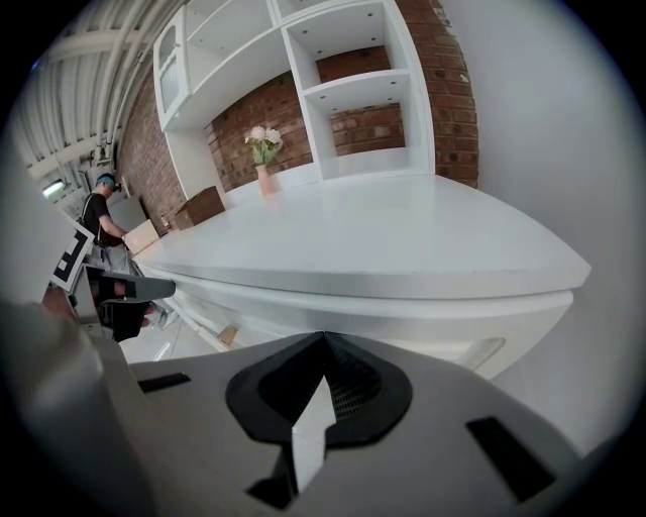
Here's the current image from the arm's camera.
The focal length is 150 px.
- in the picture how much farther away the point at (208,277) is than the point at (329,284)
[inches] A rough figure will do.
= 2
- Looking at this photo, would you say the point at (364,255) is nearer to the camera than the point at (447,206)?
= yes
- Camera-to-point at (229,195) range in inches? A rough figure will do.
= 30
- 10 in — is the point at (237,148) closer than that to the camera?
= no
- Checking: how far is the point at (447,206) from the point at (229,195) in inches? A rough figure will do.
= 38
- The point at (242,355) closer than 4 in to the lens?
= yes
